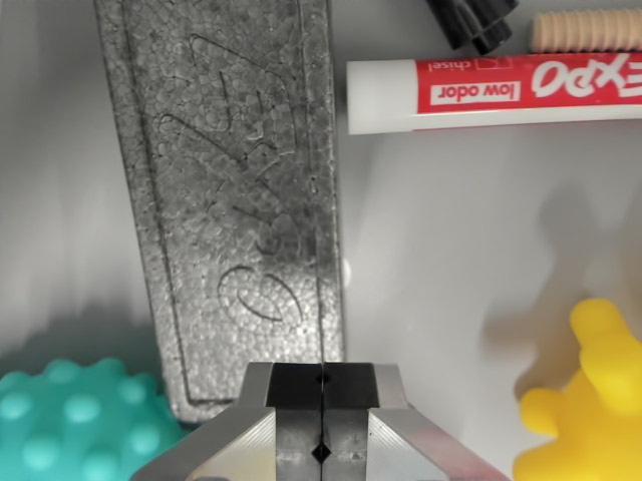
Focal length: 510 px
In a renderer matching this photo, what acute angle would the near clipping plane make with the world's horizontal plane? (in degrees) 18
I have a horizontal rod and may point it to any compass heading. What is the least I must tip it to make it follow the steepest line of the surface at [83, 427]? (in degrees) 56
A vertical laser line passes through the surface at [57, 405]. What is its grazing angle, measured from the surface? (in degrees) 23
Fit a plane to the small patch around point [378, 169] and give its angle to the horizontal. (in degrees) 0
